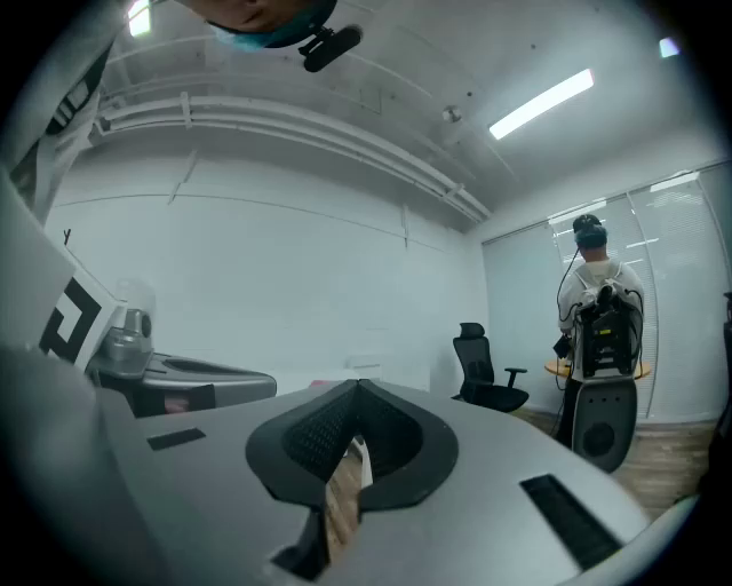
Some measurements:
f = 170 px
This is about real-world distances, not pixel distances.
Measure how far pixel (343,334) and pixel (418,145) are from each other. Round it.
2.4 m

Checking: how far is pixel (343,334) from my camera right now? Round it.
1.5 m

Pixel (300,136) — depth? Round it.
1.2 m

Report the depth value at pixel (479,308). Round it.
2.3 m

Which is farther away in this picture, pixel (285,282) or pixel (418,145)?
pixel (418,145)

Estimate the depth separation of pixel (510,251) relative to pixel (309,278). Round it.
0.5 m

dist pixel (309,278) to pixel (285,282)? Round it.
0.2 m

